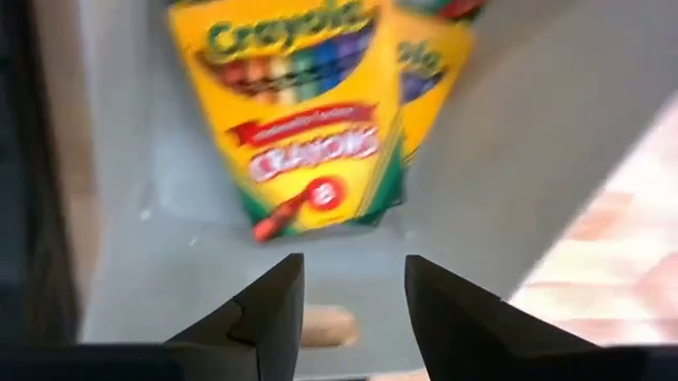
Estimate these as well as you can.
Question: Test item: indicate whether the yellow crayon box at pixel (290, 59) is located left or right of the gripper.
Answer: Left.

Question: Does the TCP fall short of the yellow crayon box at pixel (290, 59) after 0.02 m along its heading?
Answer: Yep.

